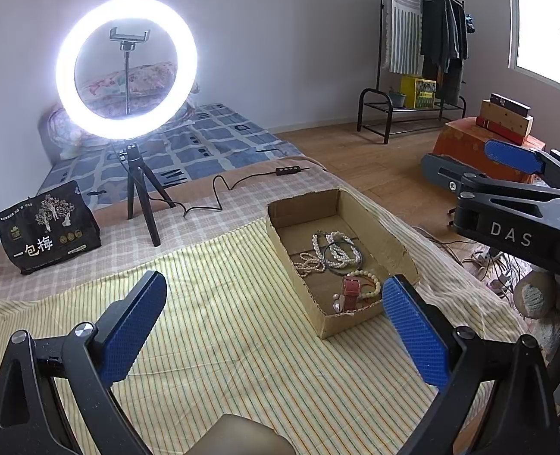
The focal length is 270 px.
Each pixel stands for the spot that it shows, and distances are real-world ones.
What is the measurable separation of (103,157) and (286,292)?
0.96m

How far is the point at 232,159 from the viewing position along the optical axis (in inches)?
32.83

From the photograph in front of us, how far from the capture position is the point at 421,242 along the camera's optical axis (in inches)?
19.24

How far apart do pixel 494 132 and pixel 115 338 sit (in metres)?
2.10

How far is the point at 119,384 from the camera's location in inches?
10.40

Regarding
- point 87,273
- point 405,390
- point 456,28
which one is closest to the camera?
point 405,390

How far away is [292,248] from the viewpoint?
0.48 m

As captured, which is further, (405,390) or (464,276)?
(464,276)

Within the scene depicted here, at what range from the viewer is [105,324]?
0.07 meters

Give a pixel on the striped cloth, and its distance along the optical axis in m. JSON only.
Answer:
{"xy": [228, 341], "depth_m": 0.339}

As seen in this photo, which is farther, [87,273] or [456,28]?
[456,28]

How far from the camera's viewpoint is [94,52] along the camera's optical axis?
0.99m

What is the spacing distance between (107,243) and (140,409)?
368mm

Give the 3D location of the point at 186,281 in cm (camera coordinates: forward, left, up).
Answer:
(42.2, 15.5, -9.3)

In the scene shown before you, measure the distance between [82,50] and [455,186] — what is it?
0.52m

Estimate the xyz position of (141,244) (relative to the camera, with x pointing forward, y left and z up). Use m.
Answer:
(0.492, 0.282, -0.039)

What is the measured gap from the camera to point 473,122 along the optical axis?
1.46 m

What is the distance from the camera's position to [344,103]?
207.6 centimetres
